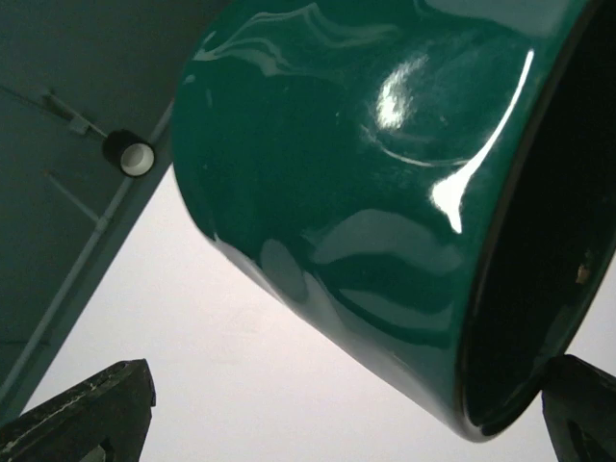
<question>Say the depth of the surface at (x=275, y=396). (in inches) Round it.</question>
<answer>About 21 inches from the camera.</answer>
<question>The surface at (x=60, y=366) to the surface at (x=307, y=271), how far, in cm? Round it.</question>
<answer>~78 centimetres</answer>
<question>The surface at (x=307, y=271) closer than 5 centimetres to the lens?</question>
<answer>Nope.</answer>
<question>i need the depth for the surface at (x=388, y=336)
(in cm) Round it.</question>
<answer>7 centimetres, roughly.</answer>
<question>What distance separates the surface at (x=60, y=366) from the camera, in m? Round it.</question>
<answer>It's roughly 0.71 metres from the lens.</answer>
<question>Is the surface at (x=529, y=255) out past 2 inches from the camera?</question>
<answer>Yep.</answer>
